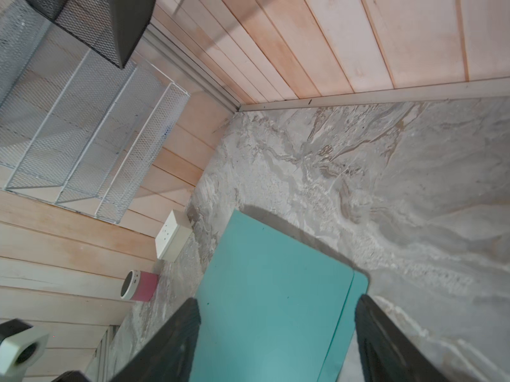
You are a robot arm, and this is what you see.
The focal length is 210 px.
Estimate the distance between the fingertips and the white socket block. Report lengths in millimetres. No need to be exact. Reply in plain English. 448 millimeters from the fingertips.
